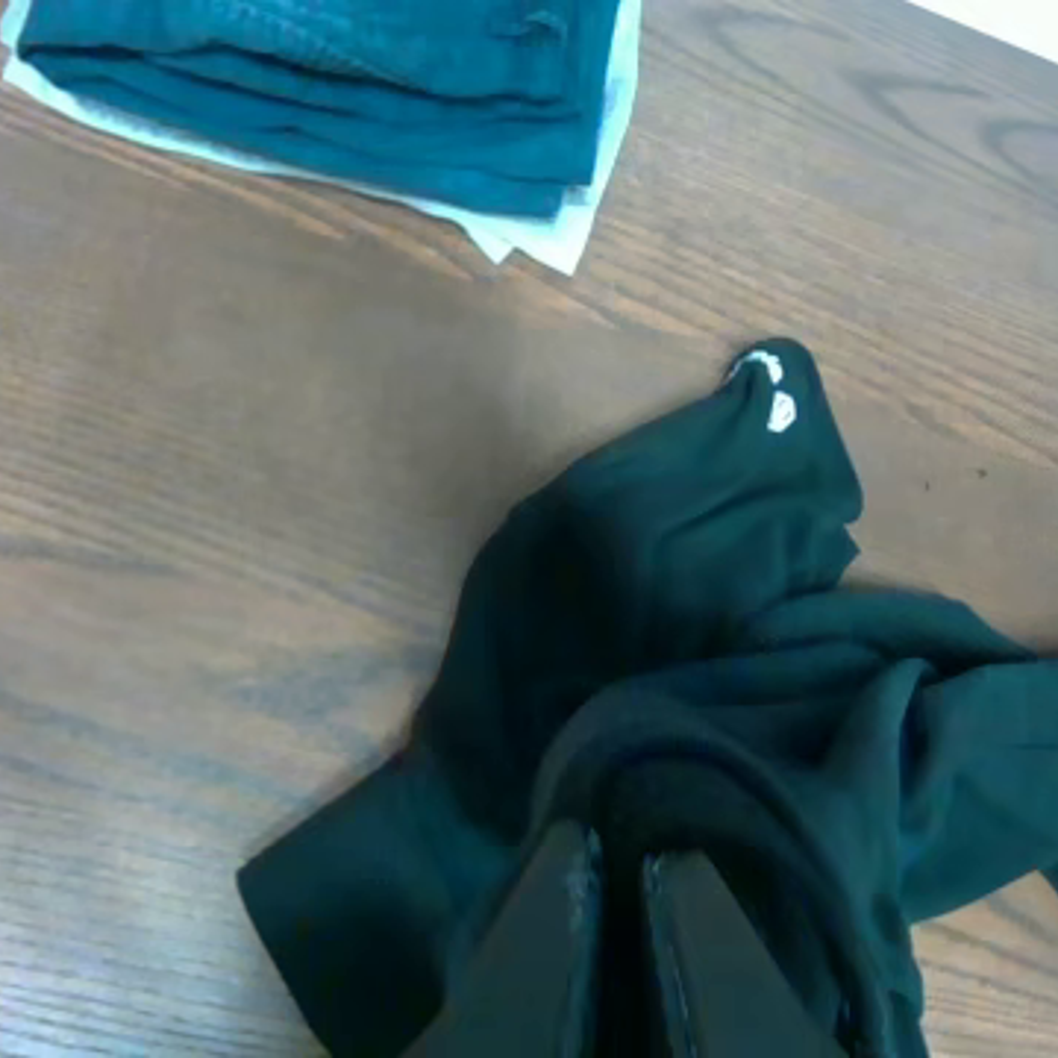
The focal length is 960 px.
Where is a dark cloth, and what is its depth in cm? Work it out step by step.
Position in the image: (421, 98)
Edge pixels: (116, 107), (601, 107)
Size in pixels = 601 - 116 = 485 px
Actual size ~ 21.7 cm
Distance from the camera = focal length * actual size / size in pixels = 960 * 21.7 / 485 = 43.0 cm
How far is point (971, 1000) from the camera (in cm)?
40.7
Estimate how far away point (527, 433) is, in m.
0.449
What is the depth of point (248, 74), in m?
0.403
